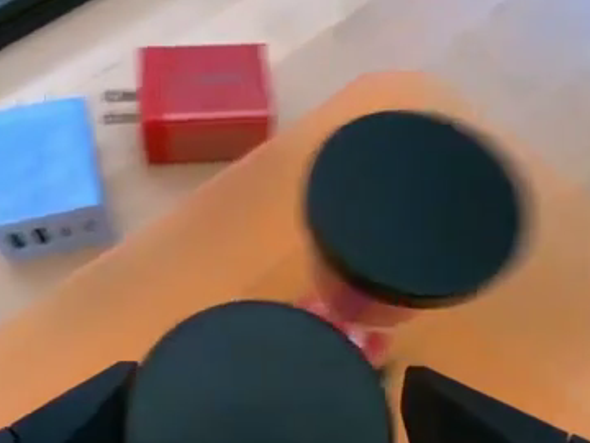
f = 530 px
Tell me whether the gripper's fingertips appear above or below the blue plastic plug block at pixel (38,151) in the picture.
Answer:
In the picture, the gripper's fingertips are below the blue plastic plug block at pixel (38,151).
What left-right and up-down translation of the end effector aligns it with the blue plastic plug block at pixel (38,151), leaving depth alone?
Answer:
Adjust 8.1 cm to the left and 3.7 cm up.
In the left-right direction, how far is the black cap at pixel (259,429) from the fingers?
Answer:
0.4 cm to the left, approximately.
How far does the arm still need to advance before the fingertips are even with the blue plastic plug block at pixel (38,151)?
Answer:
That'd be 11.4 cm.
